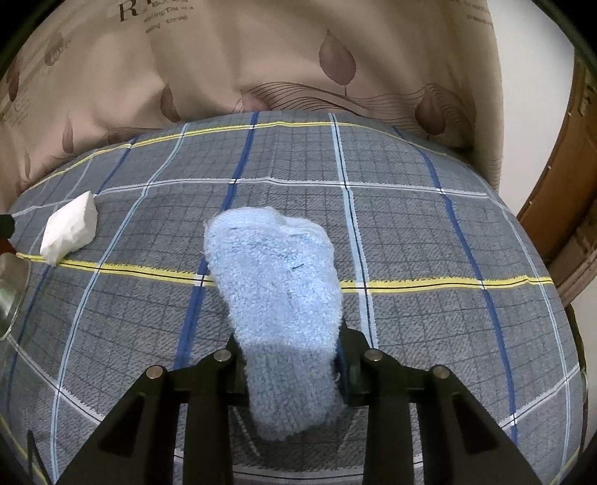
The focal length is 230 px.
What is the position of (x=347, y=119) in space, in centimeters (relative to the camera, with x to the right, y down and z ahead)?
(7.0, -18.3, 27.2)

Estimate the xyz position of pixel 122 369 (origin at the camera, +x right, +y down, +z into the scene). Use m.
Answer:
(-0.106, 0.071, 0.096)

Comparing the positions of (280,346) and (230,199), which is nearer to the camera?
(280,346)

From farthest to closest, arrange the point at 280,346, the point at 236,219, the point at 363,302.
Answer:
1. the point at 363,302
2. the point at 236,219
3. the point at 280,346

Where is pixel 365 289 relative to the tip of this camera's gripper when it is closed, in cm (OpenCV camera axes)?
(4.2, -1.3, 1.1)

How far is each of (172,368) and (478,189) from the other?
0.340m

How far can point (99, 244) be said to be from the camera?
159 mm

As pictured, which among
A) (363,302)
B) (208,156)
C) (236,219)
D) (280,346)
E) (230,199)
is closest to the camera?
(280,346)

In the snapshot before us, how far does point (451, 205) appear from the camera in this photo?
0.190 metres

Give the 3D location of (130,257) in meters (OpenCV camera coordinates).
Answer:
(-0.134, 0.004, 0.150)

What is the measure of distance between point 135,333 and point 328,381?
0.396ft

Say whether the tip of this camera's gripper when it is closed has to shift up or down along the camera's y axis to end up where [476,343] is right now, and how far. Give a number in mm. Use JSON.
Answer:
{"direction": "down", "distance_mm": 23}

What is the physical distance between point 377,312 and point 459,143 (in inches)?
15.24

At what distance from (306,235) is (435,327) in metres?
0.099

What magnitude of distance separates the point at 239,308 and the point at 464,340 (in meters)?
0.138

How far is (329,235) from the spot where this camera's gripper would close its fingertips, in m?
0.067

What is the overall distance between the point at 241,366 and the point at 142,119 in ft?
1.369

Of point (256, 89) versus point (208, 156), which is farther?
point (256, 89)

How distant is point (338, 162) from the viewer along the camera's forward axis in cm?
22.4

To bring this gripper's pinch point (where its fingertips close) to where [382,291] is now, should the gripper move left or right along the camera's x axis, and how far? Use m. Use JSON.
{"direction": "right", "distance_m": 0.054}

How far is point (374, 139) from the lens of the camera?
0.798 feet

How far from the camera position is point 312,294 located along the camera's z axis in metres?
0.096

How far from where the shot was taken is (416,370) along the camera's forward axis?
69 mm

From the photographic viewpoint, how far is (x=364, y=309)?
0.429 ft

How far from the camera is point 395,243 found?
0.163 meters

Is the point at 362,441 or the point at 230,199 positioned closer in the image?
the point at 362,441

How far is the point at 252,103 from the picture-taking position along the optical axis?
28.8 cm
